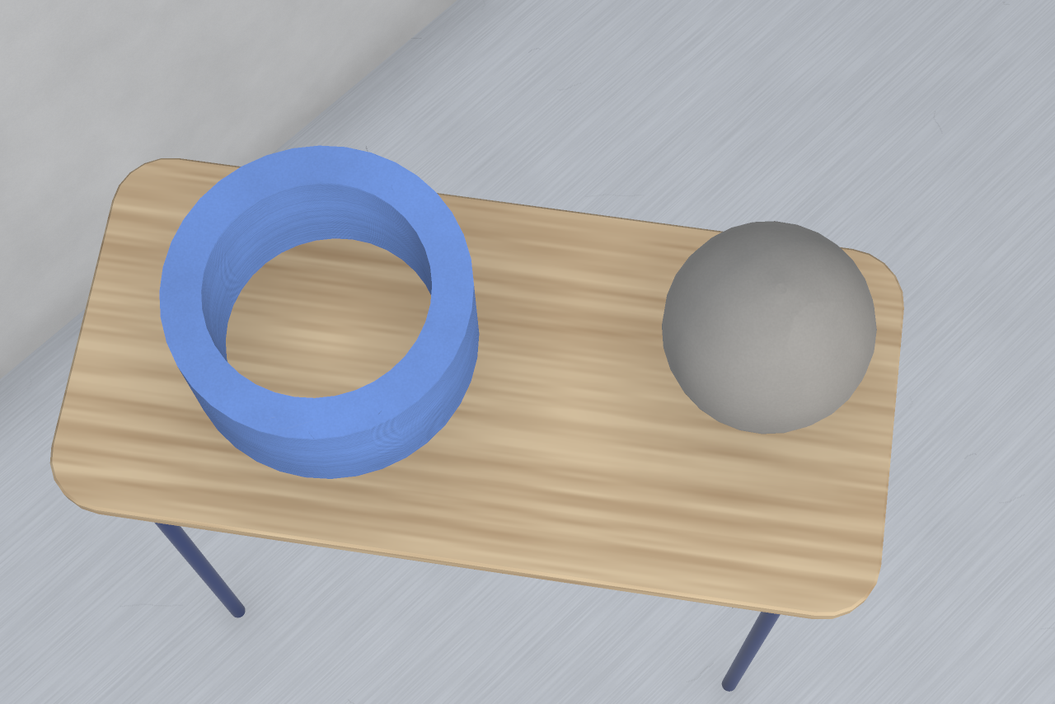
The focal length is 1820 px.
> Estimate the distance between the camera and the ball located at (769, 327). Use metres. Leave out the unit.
0.569
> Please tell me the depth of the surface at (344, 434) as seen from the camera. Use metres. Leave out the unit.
0.580
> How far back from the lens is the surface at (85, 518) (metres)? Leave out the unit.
0.865
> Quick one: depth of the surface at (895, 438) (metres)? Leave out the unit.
0.874
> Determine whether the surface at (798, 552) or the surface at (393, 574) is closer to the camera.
surface at (798, 552)
